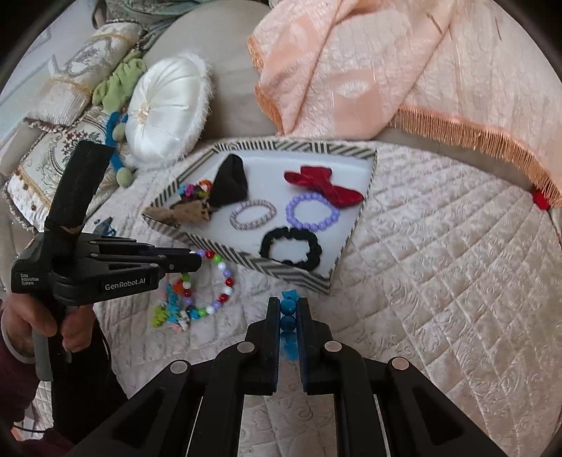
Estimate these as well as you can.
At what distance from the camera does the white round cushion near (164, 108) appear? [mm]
416mm

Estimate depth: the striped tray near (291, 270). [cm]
18.6cm

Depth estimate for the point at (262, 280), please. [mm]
224mm

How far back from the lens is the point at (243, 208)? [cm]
30.1cm

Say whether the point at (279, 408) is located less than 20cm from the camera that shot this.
Yes

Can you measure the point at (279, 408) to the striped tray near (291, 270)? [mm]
119mm

